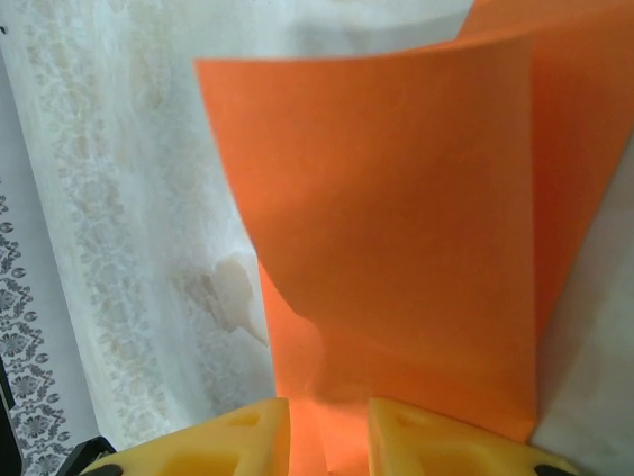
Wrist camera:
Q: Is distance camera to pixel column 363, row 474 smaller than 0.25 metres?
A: Yes.
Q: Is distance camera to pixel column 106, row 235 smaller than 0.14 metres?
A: No.
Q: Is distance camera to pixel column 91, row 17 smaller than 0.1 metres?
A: No.
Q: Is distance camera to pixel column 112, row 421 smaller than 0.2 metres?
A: No.
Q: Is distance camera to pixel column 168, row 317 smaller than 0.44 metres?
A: Yes.
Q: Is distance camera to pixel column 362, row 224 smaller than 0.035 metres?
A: No.
